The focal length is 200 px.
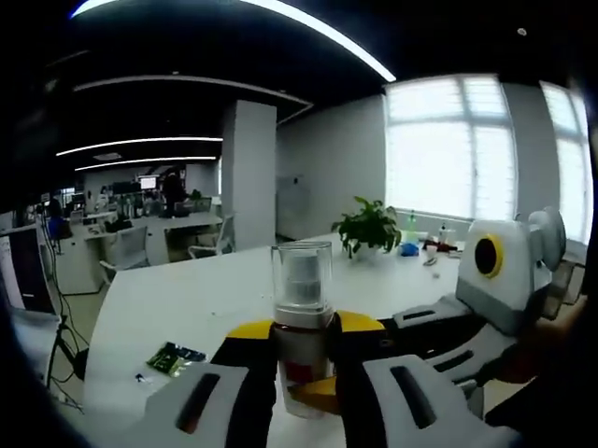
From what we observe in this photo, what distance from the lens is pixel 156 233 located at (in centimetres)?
186.0

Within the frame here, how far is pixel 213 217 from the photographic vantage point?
2742 mm

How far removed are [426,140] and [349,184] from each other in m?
1.317

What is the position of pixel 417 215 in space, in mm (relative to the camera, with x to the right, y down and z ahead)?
(1397, -106, 2143)

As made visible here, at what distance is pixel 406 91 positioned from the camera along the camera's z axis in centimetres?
195.2

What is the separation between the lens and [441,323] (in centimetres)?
10.0

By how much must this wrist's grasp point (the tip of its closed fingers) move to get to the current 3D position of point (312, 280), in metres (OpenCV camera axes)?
(0.007, -0.022, -0.028)

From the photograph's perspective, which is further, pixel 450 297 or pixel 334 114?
pixel 334 114

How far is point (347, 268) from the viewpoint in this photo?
100.0 centimetres

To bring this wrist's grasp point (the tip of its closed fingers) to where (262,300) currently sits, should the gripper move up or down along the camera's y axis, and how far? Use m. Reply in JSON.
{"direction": "down", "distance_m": 0.236}

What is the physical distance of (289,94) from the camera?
9.011 feet

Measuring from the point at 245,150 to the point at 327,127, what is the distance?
1.426 m

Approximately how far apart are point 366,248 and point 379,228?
135 mm

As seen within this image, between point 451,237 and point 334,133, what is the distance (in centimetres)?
243.3

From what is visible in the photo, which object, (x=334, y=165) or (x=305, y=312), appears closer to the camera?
(x=305, y=312)

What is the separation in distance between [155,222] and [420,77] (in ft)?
13.485

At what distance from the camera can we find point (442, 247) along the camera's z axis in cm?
117.5

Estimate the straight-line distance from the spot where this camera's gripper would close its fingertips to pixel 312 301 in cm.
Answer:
3.3

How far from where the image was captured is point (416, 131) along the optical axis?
79.18 inches

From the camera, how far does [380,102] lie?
7.472 feet

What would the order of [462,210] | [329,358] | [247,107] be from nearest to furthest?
[329,358]
[462,210]
[247,107]

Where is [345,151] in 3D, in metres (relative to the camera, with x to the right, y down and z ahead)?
(0.647, -1.110, 2.863)

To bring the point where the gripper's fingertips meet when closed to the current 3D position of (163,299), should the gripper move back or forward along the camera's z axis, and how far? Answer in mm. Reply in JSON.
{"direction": "forward", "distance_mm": 475}

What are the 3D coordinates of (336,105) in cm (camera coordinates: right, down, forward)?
(56.3, -198.8, 285.6)

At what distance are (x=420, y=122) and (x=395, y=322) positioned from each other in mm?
2667

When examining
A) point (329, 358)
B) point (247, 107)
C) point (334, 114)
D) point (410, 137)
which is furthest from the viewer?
point (334, 114)

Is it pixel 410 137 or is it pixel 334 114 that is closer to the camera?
pixel 410 137
